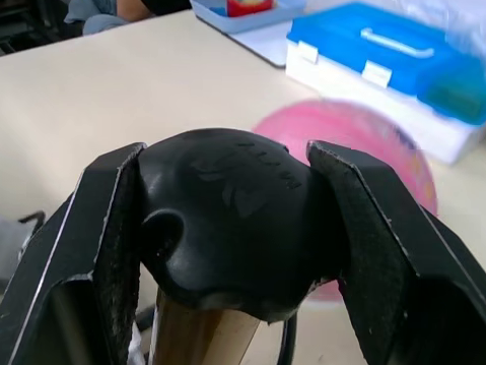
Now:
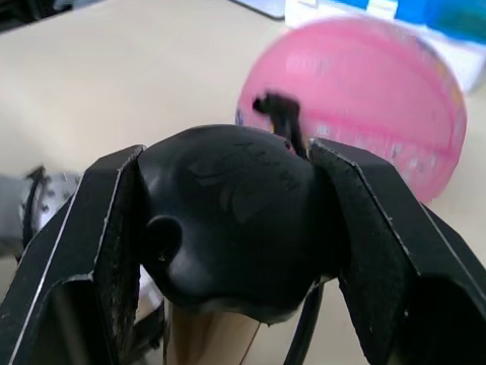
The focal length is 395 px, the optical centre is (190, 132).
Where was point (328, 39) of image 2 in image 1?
[317, 126]
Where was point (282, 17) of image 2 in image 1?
[283, 66]
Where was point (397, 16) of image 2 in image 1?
[390, 85]
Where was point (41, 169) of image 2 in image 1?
[42, 215]
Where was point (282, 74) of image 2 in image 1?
hidden
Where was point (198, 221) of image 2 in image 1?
on the gripper
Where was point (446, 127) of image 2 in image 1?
hidden
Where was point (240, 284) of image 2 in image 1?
on the gripper
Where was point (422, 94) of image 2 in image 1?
hidden
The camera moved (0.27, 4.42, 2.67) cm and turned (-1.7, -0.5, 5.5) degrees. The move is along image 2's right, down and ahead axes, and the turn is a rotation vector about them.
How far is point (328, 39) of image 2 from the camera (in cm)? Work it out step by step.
Match in image 1: (317, 126)
Lens distortion: small
Corrected for the turn = (317, 126) rotated by (1.7, 0.5, -5.5) degrees = (319, 102)
Disparity in y = 102 - 39 = 63 px
Pixels from centre = 102 - 132 = -30 px
Depth = (focal length * move down - pixels from centre * move ahead) / disparity = (395 * 4.42 - (-30) * 2.67) / 63 = (1745.9 - (-80.1)) / 63 = 1826 / 63 = 29.0 cm
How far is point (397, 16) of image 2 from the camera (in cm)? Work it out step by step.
Match in image 1: (390, 85)
Lens distortion: small
Corrected for the turn = (390, 85) rotated by (1.7, 0.5, -5.5) degrees = (389, 54)
Disparity in y = 54 - 16 = 38 px
Pixels from centre = 54 - 132 = -78 px
Depth = (focal length * move down - pixels from centre * move ahead) / disparity = (395 * 4.42 - (-78) * 2.67) / 38 = (1745.9 - (-208.26)) / 38 = 1954.16 / 38 = 51.4 cm
